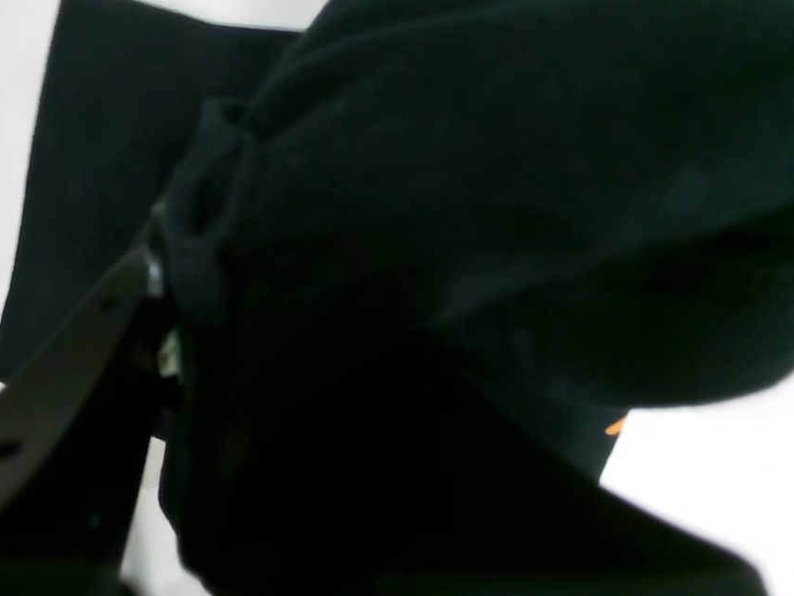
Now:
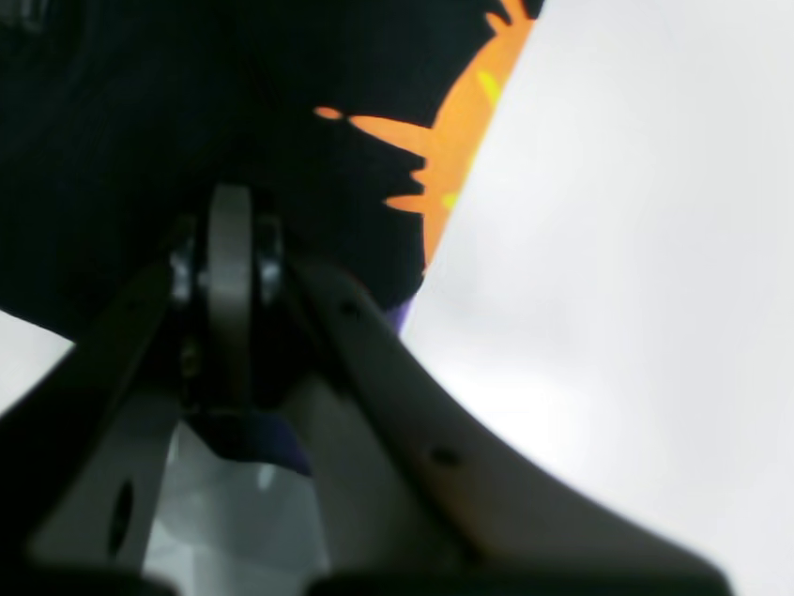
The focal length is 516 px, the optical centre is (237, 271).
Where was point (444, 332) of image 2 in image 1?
hidden
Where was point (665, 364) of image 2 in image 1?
[788, 537]
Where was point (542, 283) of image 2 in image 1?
[654, 444]
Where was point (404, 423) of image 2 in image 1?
on the gripper
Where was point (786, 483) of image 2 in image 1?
out of view
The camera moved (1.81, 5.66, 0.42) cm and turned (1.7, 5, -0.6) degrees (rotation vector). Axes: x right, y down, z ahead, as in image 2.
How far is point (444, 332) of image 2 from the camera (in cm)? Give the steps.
In image 1: hidden, so can't triangulate
Depth by eye ≈ 17.4 cm
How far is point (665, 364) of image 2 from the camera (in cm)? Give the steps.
In image 1: (788, 537)
Lens distortion: too large to triangulate
Depth by eye ≈ 15.5 cm
